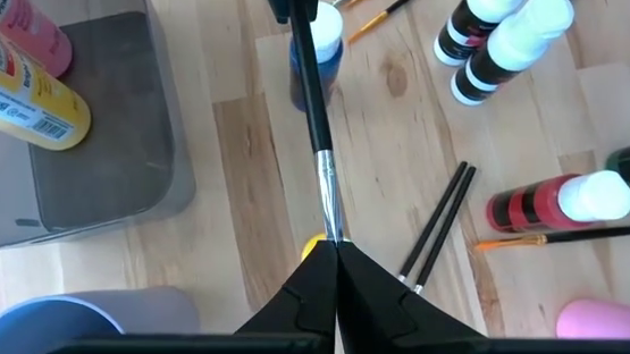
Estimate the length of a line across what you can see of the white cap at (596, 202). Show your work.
Actual span ≈ 2.5 cm
Edges: (590, 175), (601, 220)
Span in the image = √((601 − 590)² + (220 − 175)²) = 46 px
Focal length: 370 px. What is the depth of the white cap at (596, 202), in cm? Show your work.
Distance from the camera = focal length × actual span ÷ span in the image = 370 × 2.5 ÷ 46 = 20.1 cm
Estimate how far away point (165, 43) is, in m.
0.307
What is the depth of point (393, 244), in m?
0.288
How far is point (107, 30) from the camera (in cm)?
30.7
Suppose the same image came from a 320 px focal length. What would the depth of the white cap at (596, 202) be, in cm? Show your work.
Distance from the camera = focal length × actual span ÷ span in the image = 320 × 2.5 ÷ 46 = 17.4 cm
